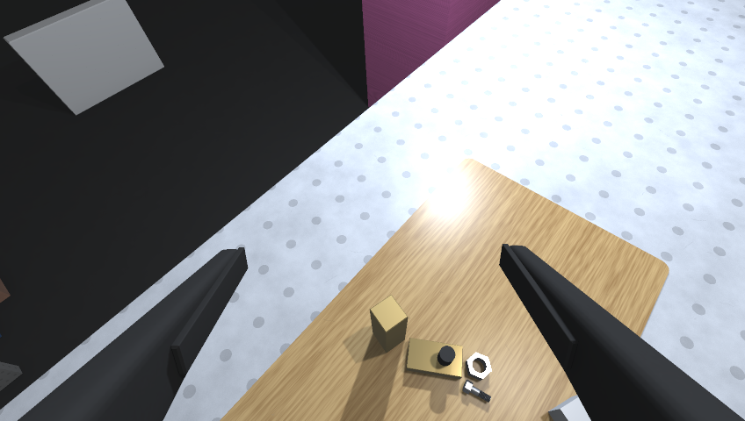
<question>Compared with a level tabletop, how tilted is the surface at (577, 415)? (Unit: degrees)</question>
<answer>0 deg</answer>
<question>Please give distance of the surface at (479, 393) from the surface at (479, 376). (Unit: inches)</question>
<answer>0.7 inches</answer>
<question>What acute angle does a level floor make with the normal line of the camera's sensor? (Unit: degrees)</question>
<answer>56 deg</answer>
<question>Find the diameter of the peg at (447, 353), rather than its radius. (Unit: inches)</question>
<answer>0.7 inches</answer>
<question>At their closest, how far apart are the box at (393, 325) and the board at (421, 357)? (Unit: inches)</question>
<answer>0.2 inches</answer>
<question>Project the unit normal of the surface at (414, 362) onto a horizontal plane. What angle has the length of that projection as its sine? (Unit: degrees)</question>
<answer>0 deg</answer>
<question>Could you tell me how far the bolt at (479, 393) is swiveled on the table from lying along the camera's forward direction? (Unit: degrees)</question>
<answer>57 deg</answer>
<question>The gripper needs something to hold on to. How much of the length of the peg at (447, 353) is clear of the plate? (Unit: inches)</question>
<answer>1.0 inches</answer>
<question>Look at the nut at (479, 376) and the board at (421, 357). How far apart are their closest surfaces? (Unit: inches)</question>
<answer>0.2 inches</answer>
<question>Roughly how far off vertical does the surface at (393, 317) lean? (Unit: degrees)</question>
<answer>90 deg</answer>
